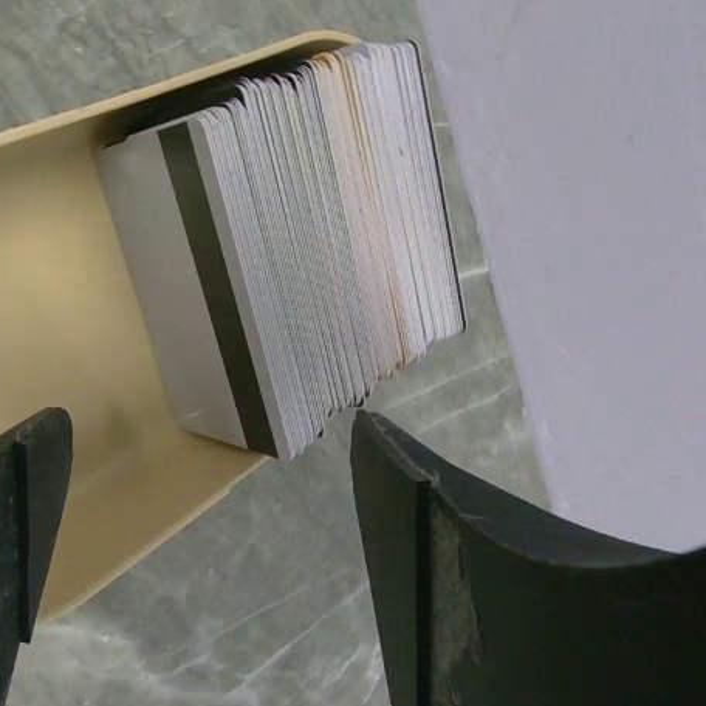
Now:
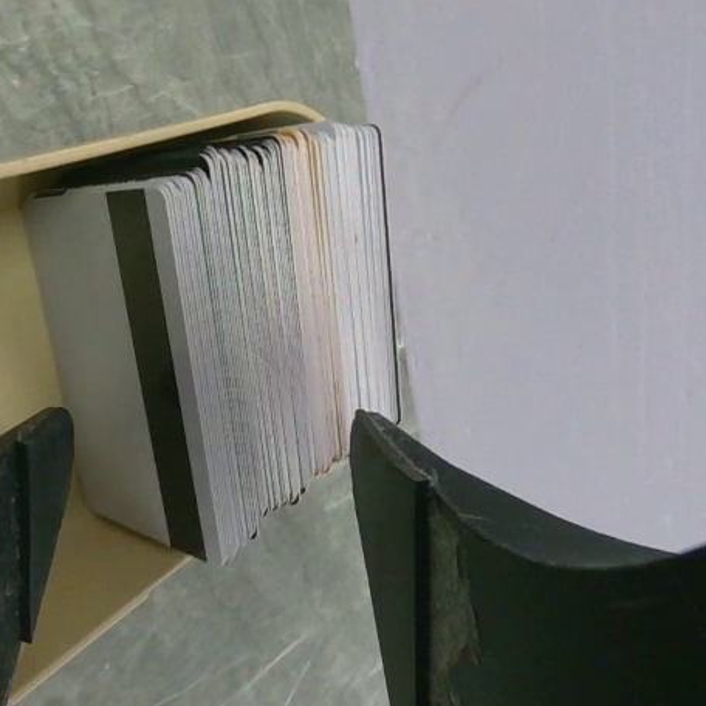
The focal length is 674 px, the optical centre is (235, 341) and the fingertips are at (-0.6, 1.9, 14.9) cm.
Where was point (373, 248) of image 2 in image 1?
[421, 160]
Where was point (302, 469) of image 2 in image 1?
[365, 375]
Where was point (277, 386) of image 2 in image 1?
[332, 298]
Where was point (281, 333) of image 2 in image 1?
[330, 250]
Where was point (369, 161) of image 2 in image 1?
[407, 76]
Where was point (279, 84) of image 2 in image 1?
[330, 20]
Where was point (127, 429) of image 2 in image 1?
[201, 349]
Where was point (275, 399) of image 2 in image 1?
[331, 311]
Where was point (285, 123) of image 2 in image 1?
[323, 50]
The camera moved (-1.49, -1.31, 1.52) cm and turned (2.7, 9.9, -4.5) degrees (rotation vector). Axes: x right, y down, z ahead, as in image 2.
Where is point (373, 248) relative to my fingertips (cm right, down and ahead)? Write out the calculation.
Match in image 1: (421, 160)
Lens distortion: small
Corrected for the turn = (421, 160) rotated by (-2.7, -9.9, 4.5) degrees = (311, 209)
Shift in x = 311 - 373 = -62 px
Pixels from centre = 311 - 235 = 76 px
Depth = (focal length × move right - pixels from centre × move ahead) / shift = (674 × (-1.49) - 76 × 1.52) / (-62) = (-1004.26 - 115.52) / (-62) = -1119.78 / (-62) = 18.1 cm
Right of the camera = (x - centre x) × depth / focal length = (373 - 235) × 18.1 / 674 = 3.7 cm
Down from the camera = (y - centre y) × depth / focal length = (248 - 341) × 18.1 / 674 = -2.5 cm
From the fingertips = (right, down, depth) - fingertips = (3.7, -2.5, 18.1) - (-0.6, 1.9, 14.9) = (4.3, -4.4, 3.2) cm
Between the fingers? no
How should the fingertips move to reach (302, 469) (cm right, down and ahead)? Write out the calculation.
Match in image 1: (365, 375)
Lens distortion: small
Corrected for the turn = (365, 375) rotated by (-2.7, -9.9, 4.5) degrees = (243, 412)
Shift in x = 243 - 302 = -59 px
Pixels from centre = 243 - 235 = 8 px
Depth = (focal length × move right - pixels from centre × move ahead) / shift = (674 × (-1.49) - 8 × 1.52) / (-59) = (-1004.26 - 12.16) / (-59) = -1016.42 / (-59) = 17.2 cm
Right of the camera = (x - centre x) × depth / focal length = (302 - 235) × 17.2 / 674 = 1.7 cm
Down from the camera = (y - centre y) × depth / focal length = (469 - 341) × 17.2 / 674 = 3.3 cm
From the fingertips = (right, down, depth) - fingertips = (1.7, 3.3, 17.2) - (-0.6, 1.9, 14.9) = (2.3, 1.4, 2.3) cm
Between the fingers? no
